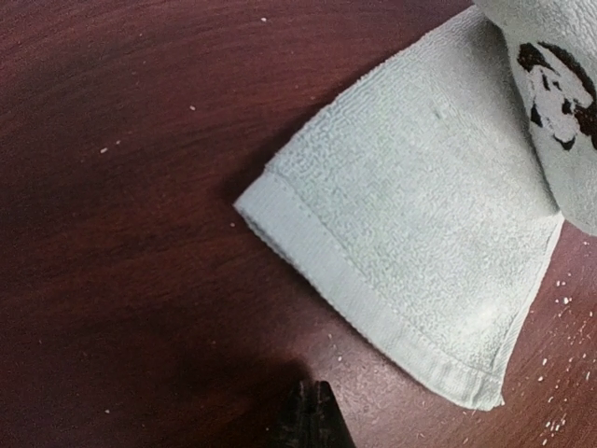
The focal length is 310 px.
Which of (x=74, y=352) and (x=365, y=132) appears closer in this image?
(x=74, y=352)

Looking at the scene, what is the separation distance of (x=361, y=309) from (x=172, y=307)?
61 mm

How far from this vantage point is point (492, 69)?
141 mm

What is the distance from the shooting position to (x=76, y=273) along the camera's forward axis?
0.267ft

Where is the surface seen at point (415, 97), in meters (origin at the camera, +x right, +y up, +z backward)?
(0.047, 0.059, -0.122)

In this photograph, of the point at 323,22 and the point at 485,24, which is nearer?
the point at 323,22

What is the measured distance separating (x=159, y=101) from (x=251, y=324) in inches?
3.25

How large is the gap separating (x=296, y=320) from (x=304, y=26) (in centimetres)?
11.9

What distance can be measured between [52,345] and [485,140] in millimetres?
194

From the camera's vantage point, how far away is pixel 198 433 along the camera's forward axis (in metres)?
0.09

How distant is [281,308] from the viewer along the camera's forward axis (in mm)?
98

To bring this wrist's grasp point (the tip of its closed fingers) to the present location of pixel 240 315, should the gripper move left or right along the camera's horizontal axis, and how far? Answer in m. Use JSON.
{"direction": "left", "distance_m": 0.022}

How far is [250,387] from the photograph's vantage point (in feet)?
0.30

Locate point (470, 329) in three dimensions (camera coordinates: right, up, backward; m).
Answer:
(0.067, -0.039, -0.112)

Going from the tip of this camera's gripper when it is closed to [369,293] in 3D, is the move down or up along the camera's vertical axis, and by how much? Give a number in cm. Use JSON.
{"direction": "up", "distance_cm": 3.3}

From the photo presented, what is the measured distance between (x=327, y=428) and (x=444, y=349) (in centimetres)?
6.4

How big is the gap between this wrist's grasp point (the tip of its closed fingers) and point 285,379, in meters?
0.01

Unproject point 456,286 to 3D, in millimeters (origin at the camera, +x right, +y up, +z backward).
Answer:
(59, -20, -112)

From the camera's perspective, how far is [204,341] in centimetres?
9.1

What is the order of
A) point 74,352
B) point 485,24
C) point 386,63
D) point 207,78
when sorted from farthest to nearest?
point 485,24 > point 386,63 > point 207,78 > point 74,352

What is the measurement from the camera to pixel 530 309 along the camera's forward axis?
130mm

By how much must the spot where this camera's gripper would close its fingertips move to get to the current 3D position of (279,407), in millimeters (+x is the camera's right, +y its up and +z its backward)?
(-10, -5, 0)

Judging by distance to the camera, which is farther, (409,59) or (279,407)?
(409,59)

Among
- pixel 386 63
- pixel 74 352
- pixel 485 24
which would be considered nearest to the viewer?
pixel 74 352

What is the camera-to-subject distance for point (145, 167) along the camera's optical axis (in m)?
0.09

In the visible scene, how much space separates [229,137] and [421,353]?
103 mm

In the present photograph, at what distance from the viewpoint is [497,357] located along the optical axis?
0.371ft
